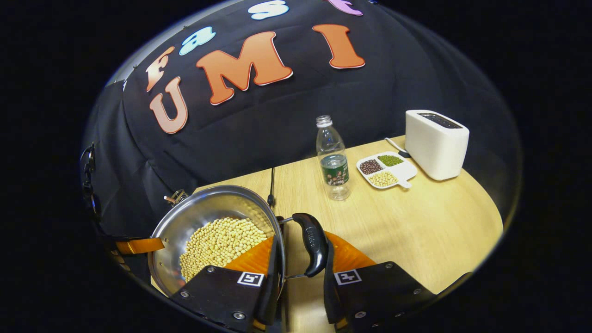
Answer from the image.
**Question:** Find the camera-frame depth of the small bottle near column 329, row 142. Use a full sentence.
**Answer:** The scene depth at the small bottle near column 329, row 142 is 0.28 m.

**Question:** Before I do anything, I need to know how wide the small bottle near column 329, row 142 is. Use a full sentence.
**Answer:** The breadth of the small bottle near column 329, row 142 is about 0.06 m.

